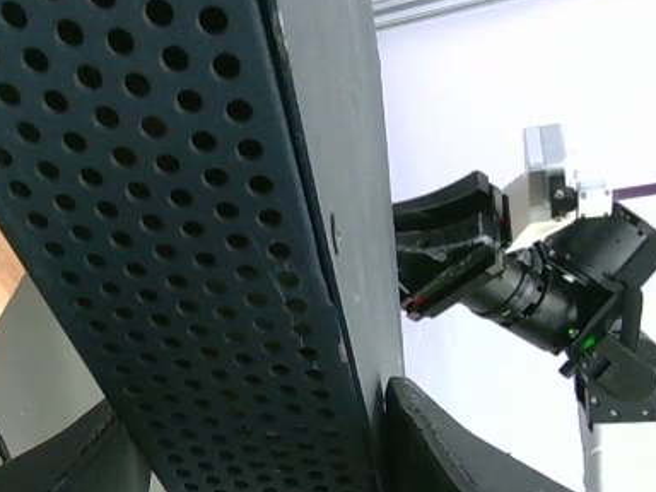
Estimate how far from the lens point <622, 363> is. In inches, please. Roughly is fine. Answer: 19 inches.
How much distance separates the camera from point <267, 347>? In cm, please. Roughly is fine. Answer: 10 centimeters.
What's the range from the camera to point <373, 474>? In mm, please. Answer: 121 millimeters.
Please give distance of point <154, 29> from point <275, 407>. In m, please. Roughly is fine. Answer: 0.06 meters.
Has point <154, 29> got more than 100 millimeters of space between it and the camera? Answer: No.
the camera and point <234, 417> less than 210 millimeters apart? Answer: Yes.
